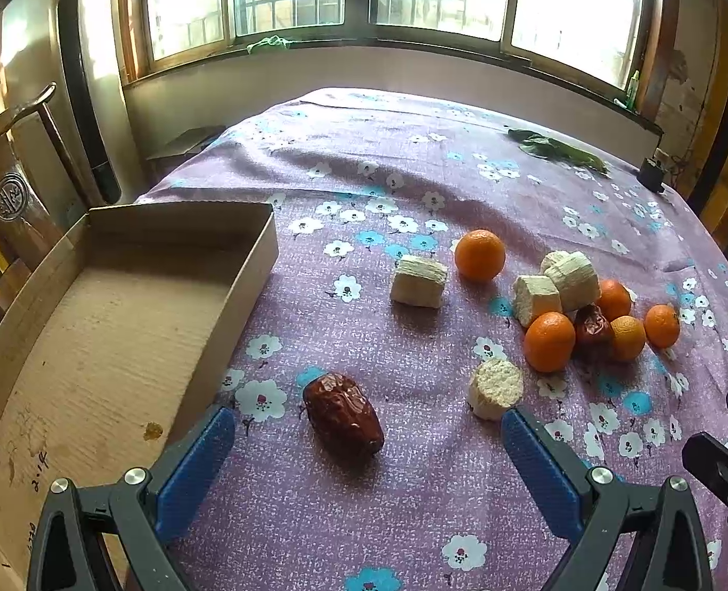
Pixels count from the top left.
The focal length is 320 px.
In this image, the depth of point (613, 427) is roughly 0.14 meters.
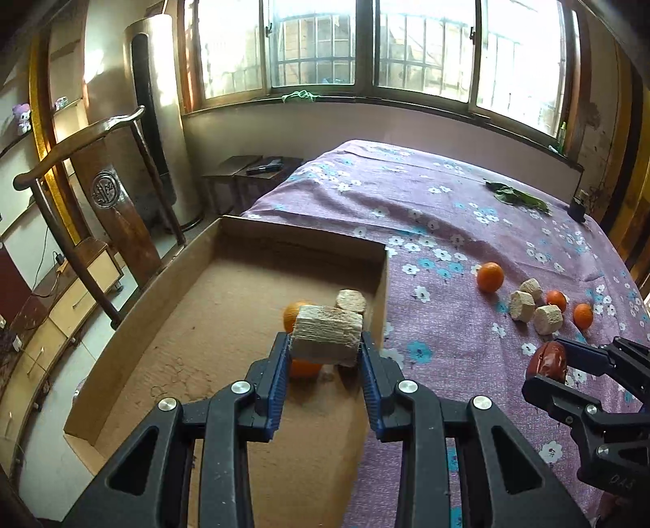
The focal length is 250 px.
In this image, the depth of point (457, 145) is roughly 1.05 meters.
